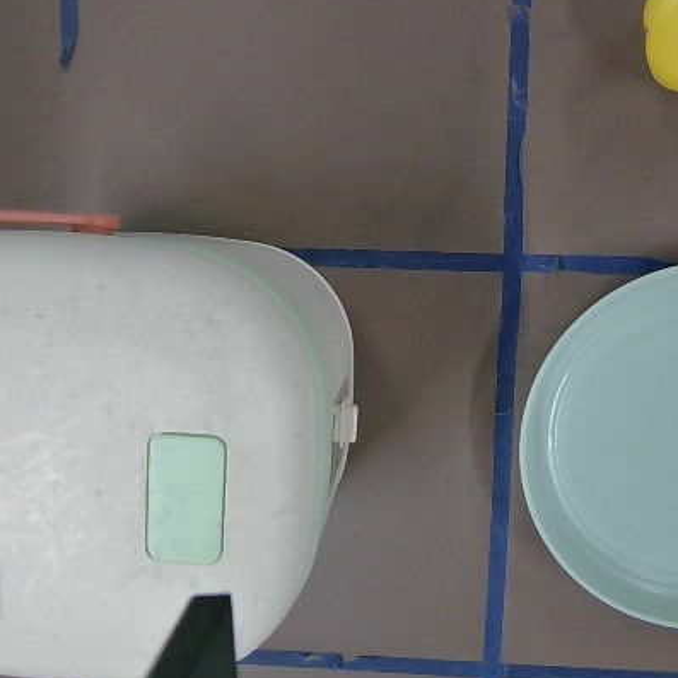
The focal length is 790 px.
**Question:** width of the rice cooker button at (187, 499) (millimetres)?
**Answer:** Around 27 millimetres.

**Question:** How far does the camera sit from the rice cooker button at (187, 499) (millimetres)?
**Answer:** Around 267 millimetres.

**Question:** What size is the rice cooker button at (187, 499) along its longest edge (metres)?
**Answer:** Around 0.046 metres.

